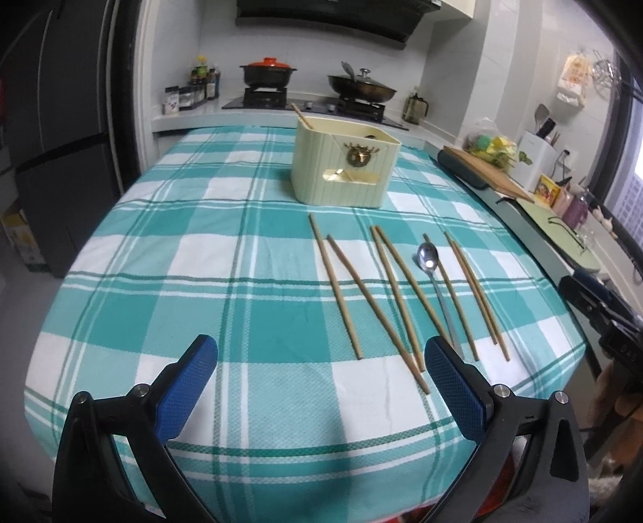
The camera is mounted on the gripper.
what is distance between the cream utensil holder at (x=346, y=165) and the metal spoon at (x=427, y=257)
180 mm
Are the camera and the metal spoon at (x=427, y=257) separated by more than 500 mm?
No
What's the camera's distance to the cream utensil holder at (x=346, y=165)?
352 mm
Measure the teal checked tablecloth at (x=201, y=281) to the spot at (x=256, y=375), straight line.
121 mm
Please identify which of the spot at (x=340, y=431) and the teal checked tablecloth at (x=201, y=281) is nearest the camera.
The spot at (x=340, y=431)
